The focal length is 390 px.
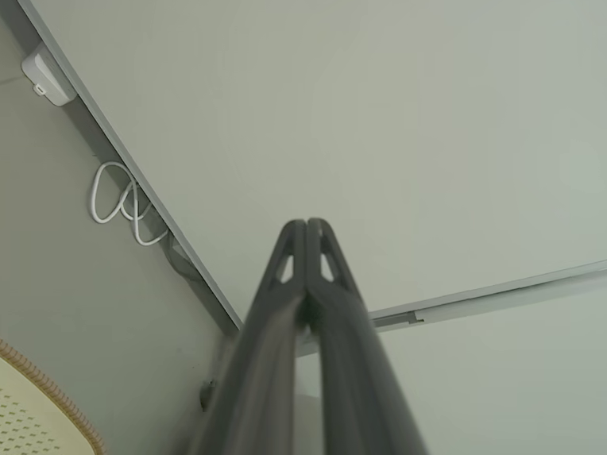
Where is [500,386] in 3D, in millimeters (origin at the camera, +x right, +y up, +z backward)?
(529, -426, -1041)

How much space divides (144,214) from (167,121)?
0.254 metres

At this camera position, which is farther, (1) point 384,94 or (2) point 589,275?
(2) point 589,275

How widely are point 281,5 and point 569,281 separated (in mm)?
806

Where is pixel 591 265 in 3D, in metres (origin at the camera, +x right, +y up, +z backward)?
(0.609, -0.081, -0.794)

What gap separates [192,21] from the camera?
605 millimetres

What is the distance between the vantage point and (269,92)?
0.659m

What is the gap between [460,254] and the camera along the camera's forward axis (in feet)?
2.675

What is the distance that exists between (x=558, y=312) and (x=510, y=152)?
1.451 ft

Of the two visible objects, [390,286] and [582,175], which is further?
[390,286]

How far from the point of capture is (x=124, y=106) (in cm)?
69.9

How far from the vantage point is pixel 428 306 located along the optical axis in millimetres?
911

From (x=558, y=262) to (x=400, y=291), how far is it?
33.6cm

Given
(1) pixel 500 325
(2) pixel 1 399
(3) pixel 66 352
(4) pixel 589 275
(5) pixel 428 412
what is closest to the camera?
(2) pixel 1 399

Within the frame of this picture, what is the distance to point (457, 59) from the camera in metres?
0.598

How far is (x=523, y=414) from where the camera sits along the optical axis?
110.1cm

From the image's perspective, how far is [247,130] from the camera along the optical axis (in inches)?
27.67

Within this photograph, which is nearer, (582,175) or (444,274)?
(582,175)

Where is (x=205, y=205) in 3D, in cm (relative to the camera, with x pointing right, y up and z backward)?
(-20.0, 4.7, -80.5)

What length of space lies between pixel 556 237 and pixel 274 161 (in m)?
0.588

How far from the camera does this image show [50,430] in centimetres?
44.3

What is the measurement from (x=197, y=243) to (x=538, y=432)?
3.701 ft

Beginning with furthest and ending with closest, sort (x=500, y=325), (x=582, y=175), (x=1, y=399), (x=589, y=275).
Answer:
(x=500, y=325) > (x=589, y=275) > (x=582, y=175) > (x=1, y=399)
